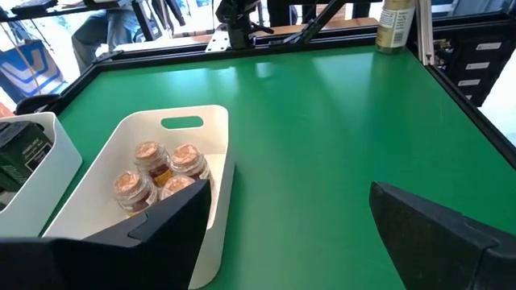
Question: Not the length, the width: how wide is the lid at 185,156?
Answer: 3.1 centimeters

Question: The lid at 185,156 and the white tray at 90,213: distance?
Answer: 11.0 centimeters

Question: Depth estimate for the lid at 185,156, please.
Answer: 29.1 centimeters

